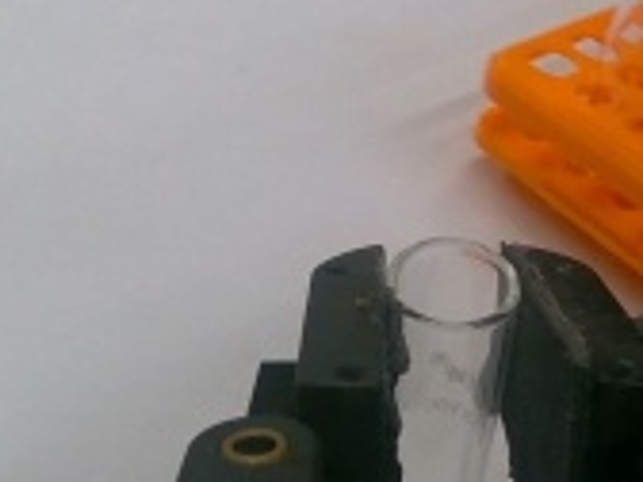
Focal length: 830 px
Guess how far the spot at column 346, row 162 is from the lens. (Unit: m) 0.318 m
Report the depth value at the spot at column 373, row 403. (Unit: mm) 81 mm
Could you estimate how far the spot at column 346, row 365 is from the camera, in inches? 3.3 in
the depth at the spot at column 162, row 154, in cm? 31.2 cm
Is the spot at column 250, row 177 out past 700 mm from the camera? nope
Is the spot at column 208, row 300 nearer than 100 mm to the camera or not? nope
